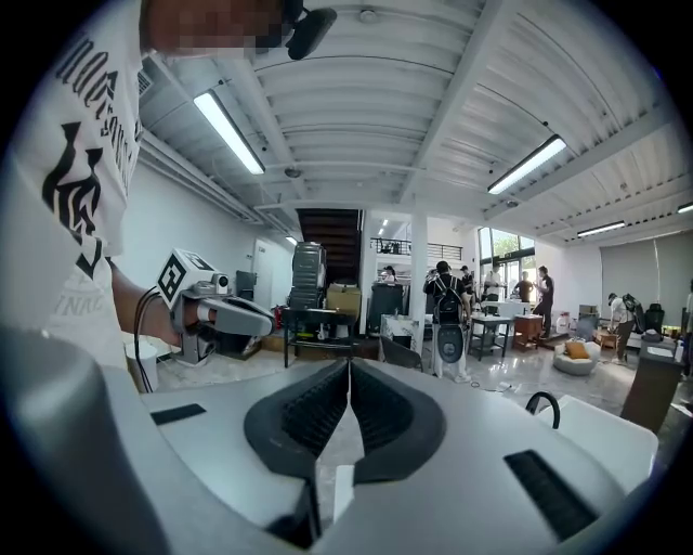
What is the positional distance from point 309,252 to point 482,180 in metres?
3.134

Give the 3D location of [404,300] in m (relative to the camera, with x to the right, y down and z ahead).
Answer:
(1.094, 0.449, 3.133)

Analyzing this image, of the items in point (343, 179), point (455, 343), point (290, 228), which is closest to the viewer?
point (455, 343)

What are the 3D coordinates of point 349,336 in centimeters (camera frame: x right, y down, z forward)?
(-0.1, 106.1, 287.4)

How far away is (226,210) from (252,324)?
3.519 meters

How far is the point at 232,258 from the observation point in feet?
9.897

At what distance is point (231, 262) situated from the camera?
2.988 m

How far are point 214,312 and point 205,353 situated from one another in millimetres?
77

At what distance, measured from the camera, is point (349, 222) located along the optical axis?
3357 mm

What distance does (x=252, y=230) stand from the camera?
3.672 meters

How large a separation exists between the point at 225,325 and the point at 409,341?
2348mm

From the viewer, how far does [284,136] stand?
1.497 m

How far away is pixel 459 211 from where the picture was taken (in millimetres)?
2693

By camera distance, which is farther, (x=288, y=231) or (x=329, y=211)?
(x=288, y=231)

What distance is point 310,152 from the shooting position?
180.2 centimetres

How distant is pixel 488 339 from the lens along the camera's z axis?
8.522ft

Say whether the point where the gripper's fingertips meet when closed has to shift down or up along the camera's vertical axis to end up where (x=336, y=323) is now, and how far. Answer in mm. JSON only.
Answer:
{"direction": "down", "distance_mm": 562}

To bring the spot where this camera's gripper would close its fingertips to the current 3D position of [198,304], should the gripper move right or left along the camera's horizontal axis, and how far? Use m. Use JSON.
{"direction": "left", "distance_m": 0.204}

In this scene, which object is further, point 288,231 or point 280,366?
point 288,231

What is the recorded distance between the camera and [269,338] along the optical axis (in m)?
2.619

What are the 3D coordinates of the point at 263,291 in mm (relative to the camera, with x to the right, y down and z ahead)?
(-2449, 368, 4361)

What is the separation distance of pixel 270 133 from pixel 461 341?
322.6cm

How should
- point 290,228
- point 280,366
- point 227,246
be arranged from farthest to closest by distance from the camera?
point 290,228, point 227,246, point 280,366

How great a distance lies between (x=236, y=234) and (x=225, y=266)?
2.479ft

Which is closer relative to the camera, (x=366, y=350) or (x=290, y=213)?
(x=366, y=350)

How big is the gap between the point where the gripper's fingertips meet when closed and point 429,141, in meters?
2.120

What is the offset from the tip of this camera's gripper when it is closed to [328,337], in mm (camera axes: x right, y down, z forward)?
(-345, 963, 2583)
